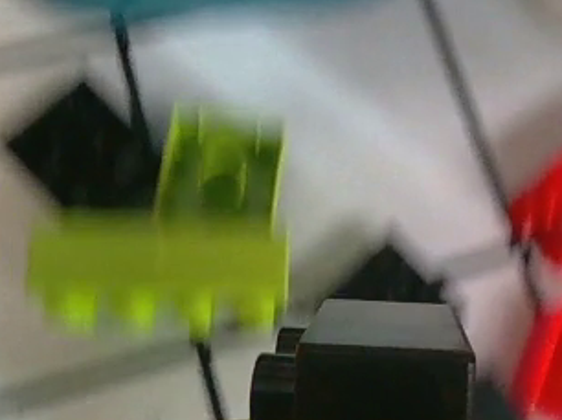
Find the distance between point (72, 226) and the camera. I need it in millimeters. about 183 millimeters
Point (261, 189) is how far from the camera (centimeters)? about 19.7 centimeters
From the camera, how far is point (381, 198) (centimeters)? about 22.0 centimeters
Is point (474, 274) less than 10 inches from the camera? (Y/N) Y
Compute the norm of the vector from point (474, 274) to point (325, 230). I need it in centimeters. about 4.7 centimeters
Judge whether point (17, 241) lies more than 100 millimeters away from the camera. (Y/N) Y
